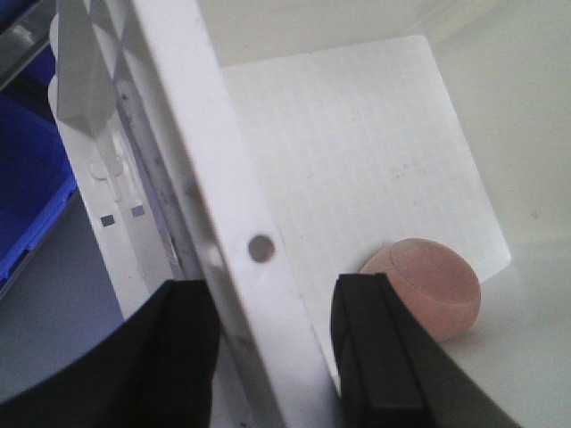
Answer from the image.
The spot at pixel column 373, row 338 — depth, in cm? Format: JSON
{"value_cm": 8.3}
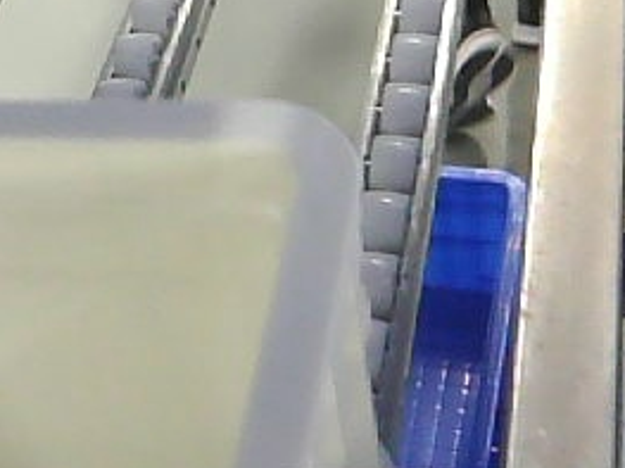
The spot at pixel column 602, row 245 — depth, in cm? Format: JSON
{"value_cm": 45.5}
